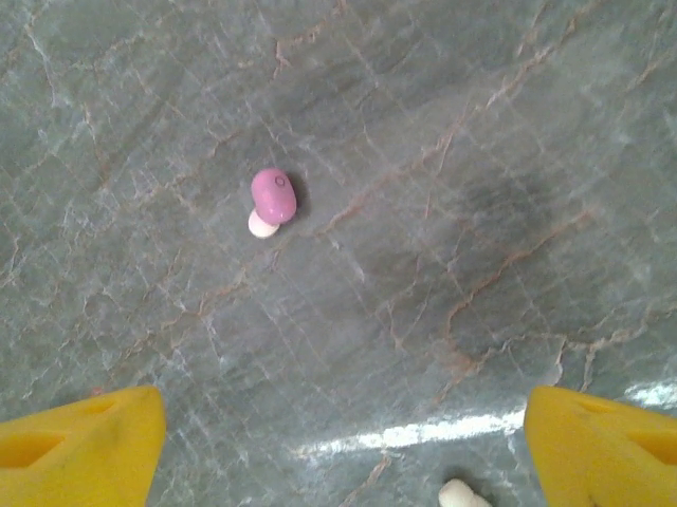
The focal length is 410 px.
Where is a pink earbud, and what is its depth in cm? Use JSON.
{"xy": [273, 195], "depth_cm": 15.6}
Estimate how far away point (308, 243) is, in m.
0.166
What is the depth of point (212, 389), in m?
0.191
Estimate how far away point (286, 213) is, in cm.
15.8
